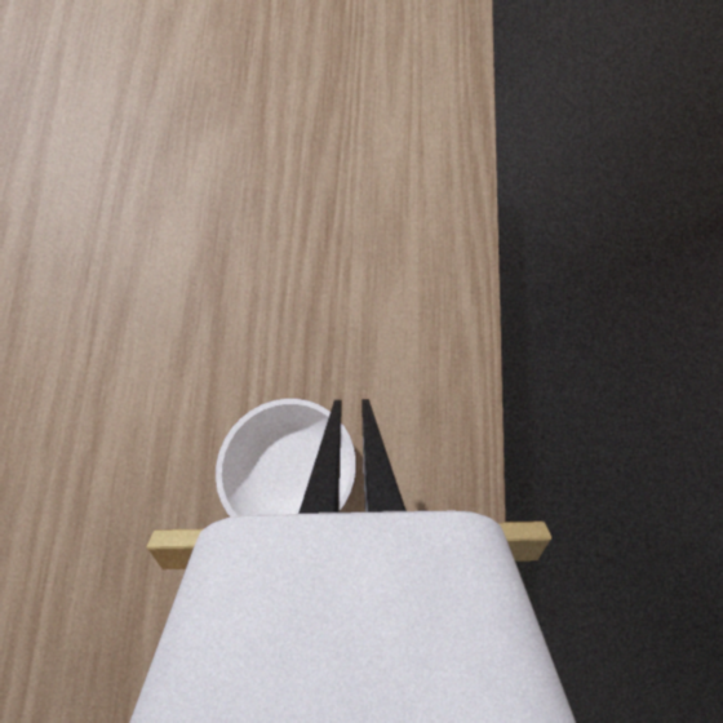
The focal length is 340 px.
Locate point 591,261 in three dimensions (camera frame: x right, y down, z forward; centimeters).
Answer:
(80.7, -35.0, 118.4)

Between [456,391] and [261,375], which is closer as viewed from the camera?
[261,375]

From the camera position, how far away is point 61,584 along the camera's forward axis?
0.188 m

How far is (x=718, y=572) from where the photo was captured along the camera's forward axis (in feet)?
3.664

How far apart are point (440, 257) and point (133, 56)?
0.880 ft

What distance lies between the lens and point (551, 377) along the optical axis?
106.7 cm

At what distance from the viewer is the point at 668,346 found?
1.214 m

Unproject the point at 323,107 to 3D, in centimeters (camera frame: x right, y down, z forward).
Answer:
(-3.1, -20.7, 27.6)

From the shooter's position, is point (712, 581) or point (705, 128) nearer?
point (712, 581)

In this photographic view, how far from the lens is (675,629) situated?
104.1cm

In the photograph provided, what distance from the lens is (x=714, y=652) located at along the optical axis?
1.065 metres

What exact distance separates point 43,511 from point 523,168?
56.66 inches

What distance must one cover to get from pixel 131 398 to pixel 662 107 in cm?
214.4

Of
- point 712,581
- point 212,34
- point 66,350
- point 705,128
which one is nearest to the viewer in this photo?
point 66,350

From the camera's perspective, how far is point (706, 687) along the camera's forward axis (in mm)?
1038

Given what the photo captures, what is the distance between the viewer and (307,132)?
0.882 feet

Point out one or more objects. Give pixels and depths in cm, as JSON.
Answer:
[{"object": "bowl", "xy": [276, 458], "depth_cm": 22.2}]

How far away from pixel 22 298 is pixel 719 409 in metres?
1.837
